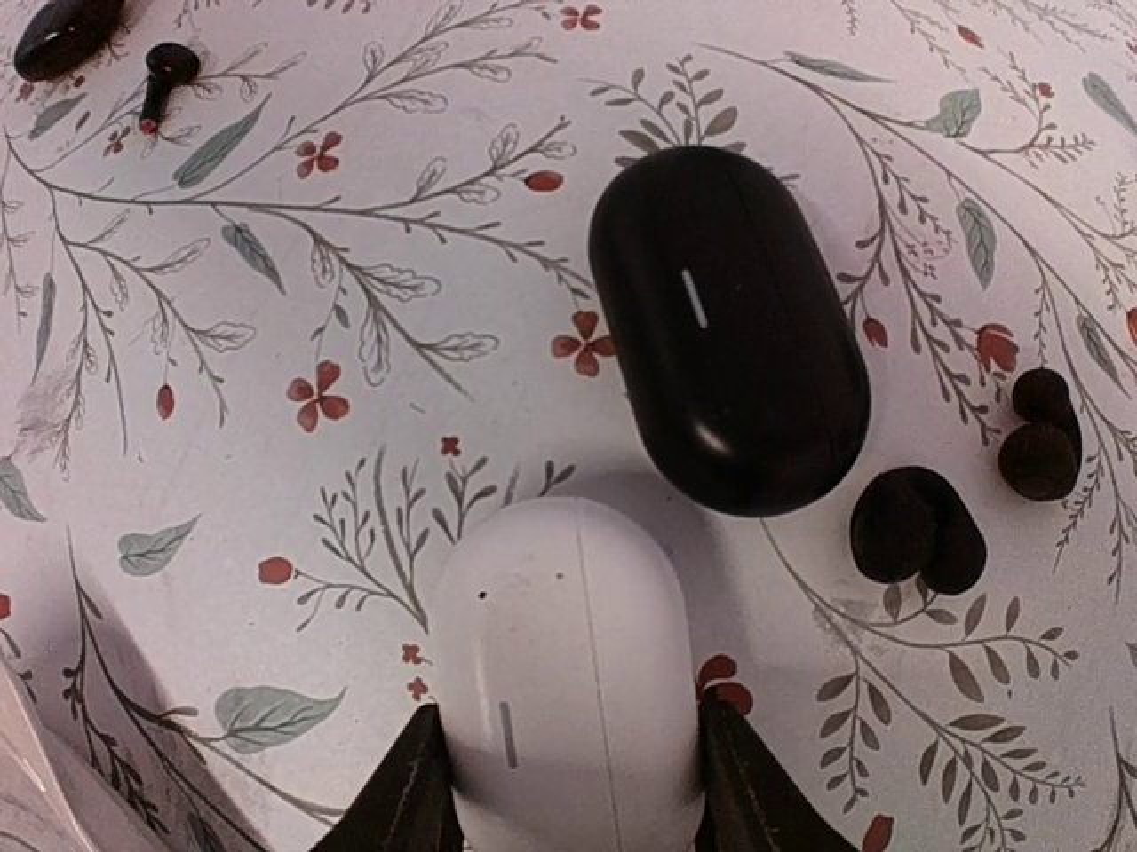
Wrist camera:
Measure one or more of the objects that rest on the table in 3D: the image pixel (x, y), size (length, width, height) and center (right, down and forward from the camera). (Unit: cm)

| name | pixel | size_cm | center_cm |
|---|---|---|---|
| black oval object | [745, 373] | [6.2, 3.7, 2.3] | [2.6, -1.6, 9.9] |

